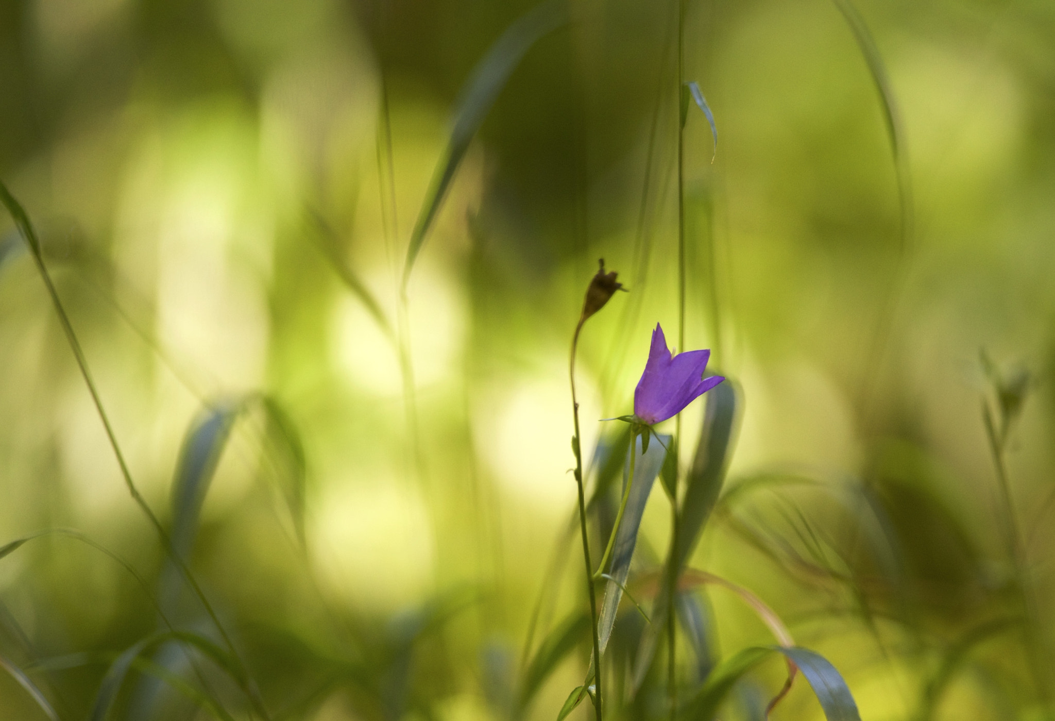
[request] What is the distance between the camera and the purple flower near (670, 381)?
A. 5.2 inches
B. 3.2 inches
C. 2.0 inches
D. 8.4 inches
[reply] D
